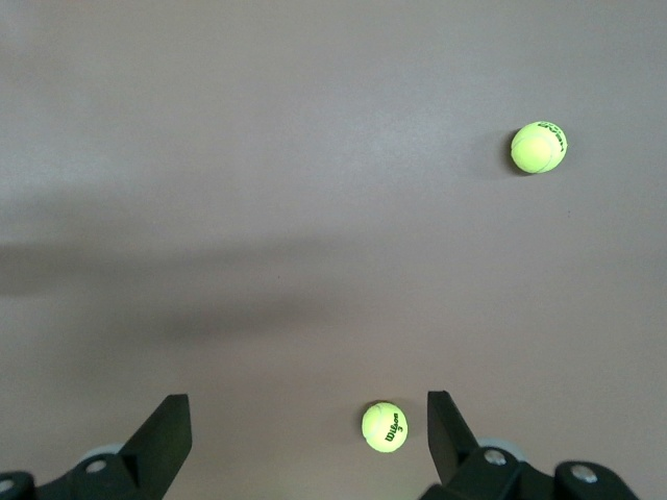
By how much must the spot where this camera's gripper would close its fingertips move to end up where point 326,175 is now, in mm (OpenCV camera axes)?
(-2, -168, 413)

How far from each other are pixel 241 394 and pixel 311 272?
228 millimetres

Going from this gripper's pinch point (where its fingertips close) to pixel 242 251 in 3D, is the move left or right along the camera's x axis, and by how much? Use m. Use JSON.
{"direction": "left", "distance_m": 0.128}

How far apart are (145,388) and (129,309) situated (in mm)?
130

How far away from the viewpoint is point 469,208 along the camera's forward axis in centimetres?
58.2

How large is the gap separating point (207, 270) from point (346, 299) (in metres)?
0.212

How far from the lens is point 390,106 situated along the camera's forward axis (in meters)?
0.559

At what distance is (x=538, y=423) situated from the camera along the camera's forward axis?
2.097 ft

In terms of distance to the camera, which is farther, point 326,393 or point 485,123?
point 326,393

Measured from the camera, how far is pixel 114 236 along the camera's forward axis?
59.5cm

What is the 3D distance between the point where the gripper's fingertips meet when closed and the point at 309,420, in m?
0.524

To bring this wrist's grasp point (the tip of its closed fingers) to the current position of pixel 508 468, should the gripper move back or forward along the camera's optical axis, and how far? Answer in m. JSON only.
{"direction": "back", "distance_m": 0.064}

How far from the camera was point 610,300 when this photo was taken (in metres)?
0.602

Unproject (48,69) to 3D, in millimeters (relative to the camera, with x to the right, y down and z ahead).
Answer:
(-399, -253, 555)

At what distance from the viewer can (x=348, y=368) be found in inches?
24.68

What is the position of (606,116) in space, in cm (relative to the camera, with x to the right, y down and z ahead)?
(37.7, -18.9, 55.7)

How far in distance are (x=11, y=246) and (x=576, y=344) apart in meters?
0.869

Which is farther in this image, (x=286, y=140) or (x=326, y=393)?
(x=326, y=393)

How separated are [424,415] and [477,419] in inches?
3.36

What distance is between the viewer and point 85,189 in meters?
0.583

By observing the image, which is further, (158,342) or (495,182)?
(158,342)

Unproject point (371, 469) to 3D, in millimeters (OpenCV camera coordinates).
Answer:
(58, 357, 657)

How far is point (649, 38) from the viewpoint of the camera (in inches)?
21.23

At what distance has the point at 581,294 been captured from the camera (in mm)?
602

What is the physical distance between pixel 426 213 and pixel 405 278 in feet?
0.333
